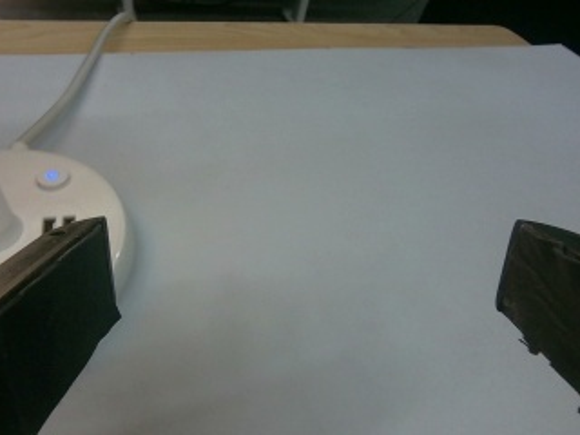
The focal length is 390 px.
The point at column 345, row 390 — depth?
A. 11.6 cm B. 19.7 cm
B
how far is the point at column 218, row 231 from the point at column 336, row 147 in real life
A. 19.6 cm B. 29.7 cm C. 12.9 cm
C
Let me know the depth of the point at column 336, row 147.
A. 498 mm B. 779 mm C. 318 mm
C
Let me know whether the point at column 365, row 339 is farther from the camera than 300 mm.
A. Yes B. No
B
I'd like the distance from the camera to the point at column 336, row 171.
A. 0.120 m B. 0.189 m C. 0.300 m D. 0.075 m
C
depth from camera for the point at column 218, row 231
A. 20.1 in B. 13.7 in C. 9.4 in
C
